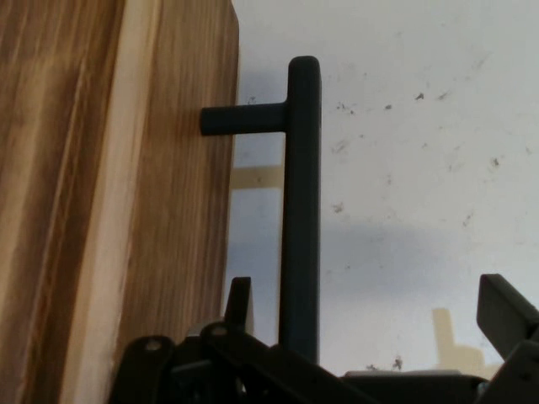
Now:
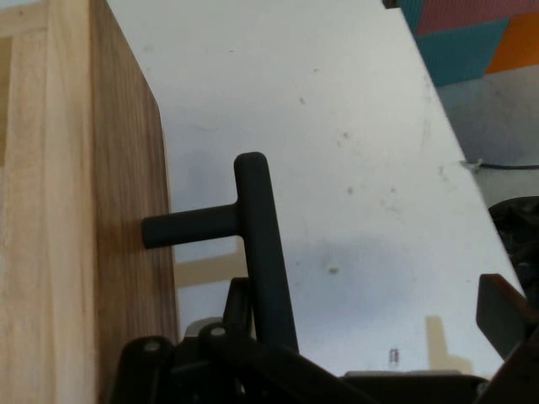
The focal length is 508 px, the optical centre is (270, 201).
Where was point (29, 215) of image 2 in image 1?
out of view
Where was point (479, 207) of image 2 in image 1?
out of view
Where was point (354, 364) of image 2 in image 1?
out of view
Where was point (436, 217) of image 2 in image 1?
out of view
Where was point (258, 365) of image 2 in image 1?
on the gripper
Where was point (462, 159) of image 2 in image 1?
out of view
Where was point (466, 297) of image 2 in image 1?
out of view
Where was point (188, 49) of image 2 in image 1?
out of view
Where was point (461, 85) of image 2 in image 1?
out of view
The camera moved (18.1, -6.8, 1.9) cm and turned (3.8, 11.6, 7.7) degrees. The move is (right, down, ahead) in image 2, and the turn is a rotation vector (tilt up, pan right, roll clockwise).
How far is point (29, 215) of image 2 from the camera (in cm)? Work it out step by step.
Same point in image 1: out of view, so can't triangulate
Depth by eye ~ 15.2 cm
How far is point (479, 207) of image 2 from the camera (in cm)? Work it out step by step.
Same point in image 1: out of view, so can't triangulate
Depth by eye ~ 27.0 cm
